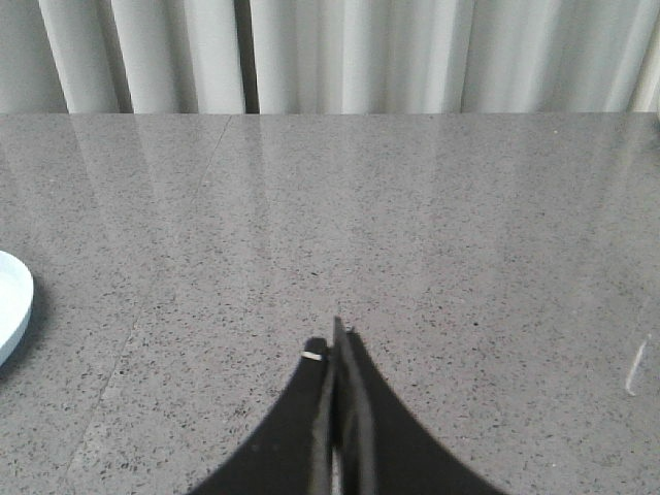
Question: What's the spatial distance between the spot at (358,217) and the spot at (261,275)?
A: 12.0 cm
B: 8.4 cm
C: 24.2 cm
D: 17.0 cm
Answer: A

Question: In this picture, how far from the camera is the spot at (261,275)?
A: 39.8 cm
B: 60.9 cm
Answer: A

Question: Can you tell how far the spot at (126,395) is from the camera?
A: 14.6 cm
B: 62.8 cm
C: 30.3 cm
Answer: C

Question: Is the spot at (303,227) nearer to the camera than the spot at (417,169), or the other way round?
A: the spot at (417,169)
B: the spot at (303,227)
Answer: B

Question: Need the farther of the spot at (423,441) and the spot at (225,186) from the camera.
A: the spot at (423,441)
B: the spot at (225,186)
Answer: B

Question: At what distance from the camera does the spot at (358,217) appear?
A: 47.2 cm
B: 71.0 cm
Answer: A

